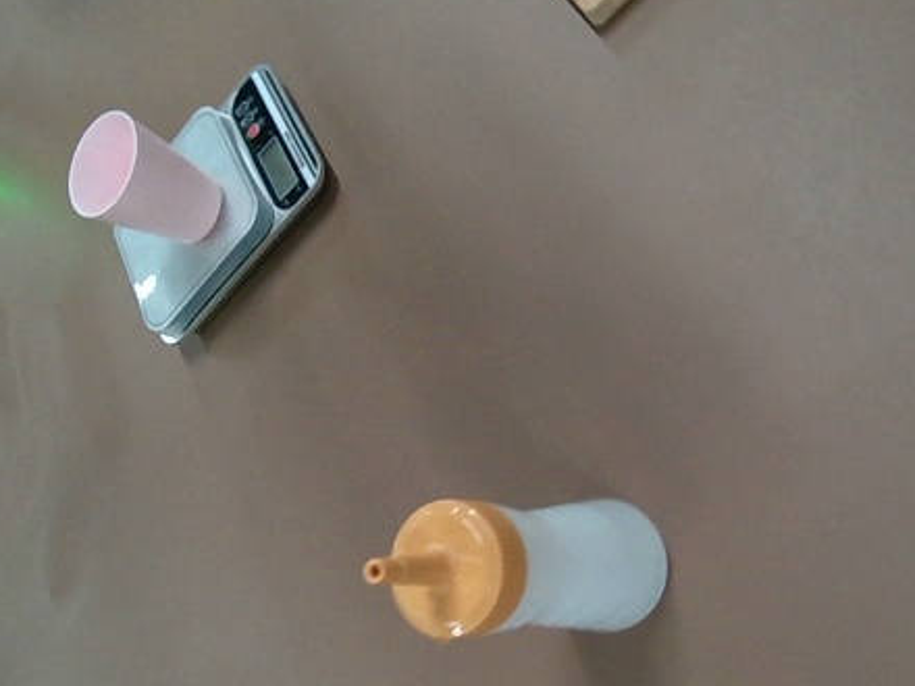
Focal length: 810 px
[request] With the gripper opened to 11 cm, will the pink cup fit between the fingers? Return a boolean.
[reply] true
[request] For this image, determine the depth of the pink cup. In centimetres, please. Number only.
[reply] 53.8
